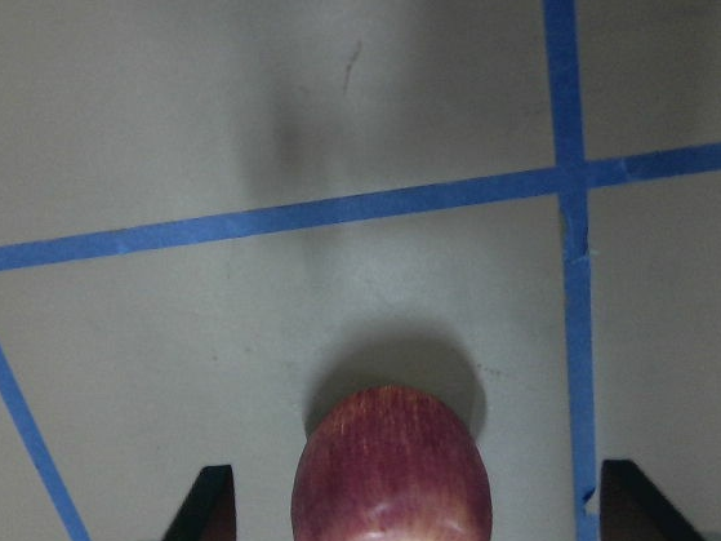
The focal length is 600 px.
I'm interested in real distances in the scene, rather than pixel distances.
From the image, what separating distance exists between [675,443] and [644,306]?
0.061 m

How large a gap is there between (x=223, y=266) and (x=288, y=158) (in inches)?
1.73

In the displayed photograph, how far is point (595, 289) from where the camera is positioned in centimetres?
19.8

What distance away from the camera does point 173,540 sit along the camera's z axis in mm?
114

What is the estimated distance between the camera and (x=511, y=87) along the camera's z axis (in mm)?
172

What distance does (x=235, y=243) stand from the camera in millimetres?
197

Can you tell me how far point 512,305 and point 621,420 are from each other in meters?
0.064

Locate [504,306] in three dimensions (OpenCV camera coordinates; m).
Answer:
(0.049, 0.012, 0.201)

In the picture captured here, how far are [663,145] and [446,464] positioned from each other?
0.379 feet

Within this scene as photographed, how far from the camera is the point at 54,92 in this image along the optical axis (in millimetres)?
179

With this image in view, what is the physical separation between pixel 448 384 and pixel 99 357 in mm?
126

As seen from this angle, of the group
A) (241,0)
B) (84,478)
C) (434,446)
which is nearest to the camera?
(241,0)

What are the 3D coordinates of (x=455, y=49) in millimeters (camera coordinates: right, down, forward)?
(27, -62, 168)

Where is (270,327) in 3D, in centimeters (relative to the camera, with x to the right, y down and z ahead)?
(-3.1, 2.0, 20.9)

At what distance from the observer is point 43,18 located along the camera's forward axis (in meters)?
0.171

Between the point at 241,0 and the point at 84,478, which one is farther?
the point at 84,478

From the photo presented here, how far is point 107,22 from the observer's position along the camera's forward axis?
0.170m

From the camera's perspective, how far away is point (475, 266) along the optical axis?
0.196 metres

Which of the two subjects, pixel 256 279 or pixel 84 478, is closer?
pixel 256 279

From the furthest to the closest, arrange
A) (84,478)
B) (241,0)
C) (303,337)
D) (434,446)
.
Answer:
(84,478), (303,337), (434,446), (241,0)

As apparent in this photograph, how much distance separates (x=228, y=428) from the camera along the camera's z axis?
228mm

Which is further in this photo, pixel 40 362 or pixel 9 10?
pixel 40 362
